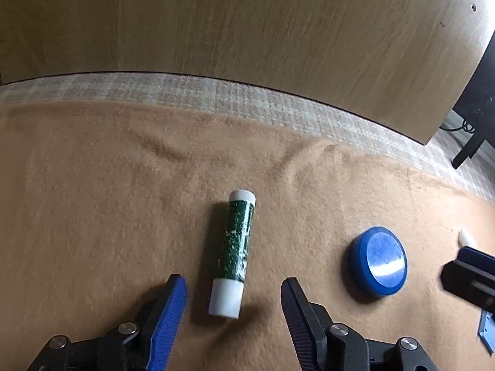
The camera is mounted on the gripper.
Query: Would pushing the blue round lid to the left, as seen from the camera, move it toward the green-and-white tube?
Result: Yes
Query: To drag the green-and-white tube away from the blue round lid, should I pull it leftward in the picture?
Result: Yes
